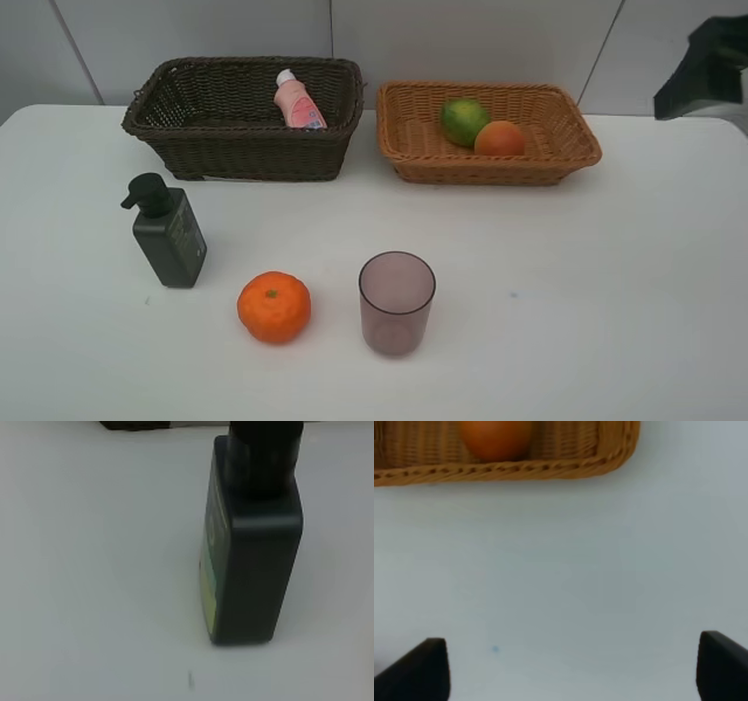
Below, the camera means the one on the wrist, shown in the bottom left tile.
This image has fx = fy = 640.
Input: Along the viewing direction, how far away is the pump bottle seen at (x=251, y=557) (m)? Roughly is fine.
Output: 0.27 m
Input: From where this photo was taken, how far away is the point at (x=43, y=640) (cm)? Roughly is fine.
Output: 33 cm
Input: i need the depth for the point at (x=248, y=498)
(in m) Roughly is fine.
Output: 0.27 m
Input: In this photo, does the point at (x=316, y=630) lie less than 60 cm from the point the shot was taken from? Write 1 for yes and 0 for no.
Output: 1
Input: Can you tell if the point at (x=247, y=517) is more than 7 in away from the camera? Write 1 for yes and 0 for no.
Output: 1
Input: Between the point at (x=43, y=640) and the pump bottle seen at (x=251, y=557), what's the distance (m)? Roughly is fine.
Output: 0.12 m
